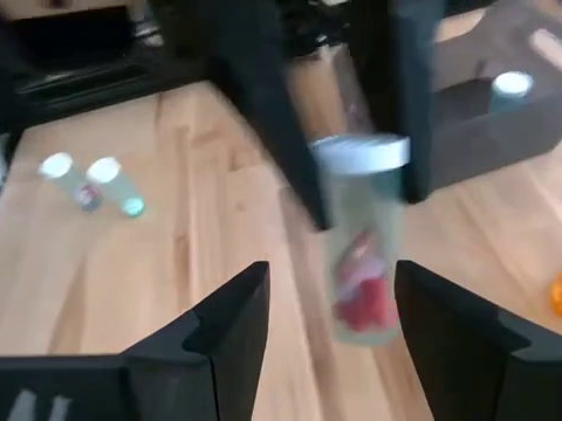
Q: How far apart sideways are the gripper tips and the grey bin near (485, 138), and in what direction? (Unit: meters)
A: Right 0.129 m.
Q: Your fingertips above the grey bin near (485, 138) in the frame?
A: No.
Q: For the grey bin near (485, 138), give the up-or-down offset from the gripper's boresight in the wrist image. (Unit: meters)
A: Up 0.005 m.
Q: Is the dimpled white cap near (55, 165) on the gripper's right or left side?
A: Left.
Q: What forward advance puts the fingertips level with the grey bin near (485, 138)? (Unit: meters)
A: ~0.196 m.
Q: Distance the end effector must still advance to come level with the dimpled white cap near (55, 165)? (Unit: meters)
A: ~0.245 m.
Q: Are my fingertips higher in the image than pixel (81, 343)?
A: Yes.
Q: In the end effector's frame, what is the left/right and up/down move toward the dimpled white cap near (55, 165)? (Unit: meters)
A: Left 0.241 m, down 0.028 m.
